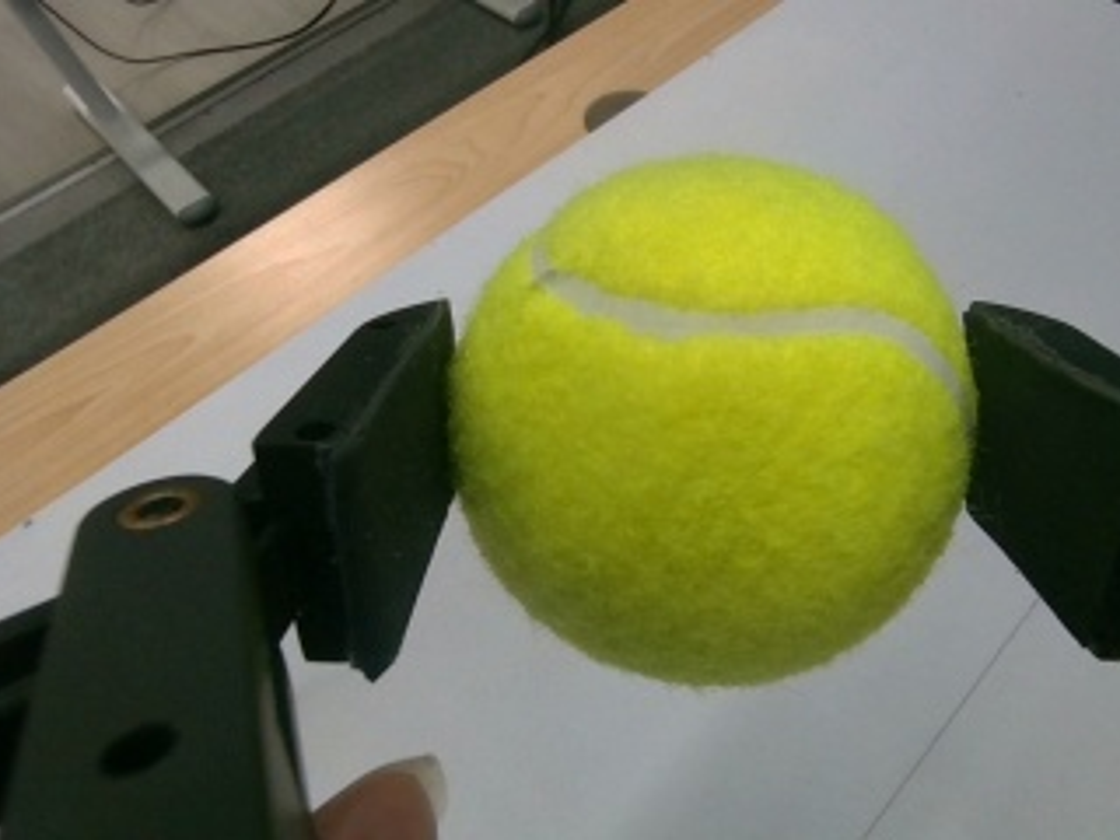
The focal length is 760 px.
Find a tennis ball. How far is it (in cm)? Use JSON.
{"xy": [712, 376], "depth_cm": 6.5}
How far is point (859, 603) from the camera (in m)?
0.076
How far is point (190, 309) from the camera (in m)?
0.385
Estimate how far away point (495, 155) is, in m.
0.437
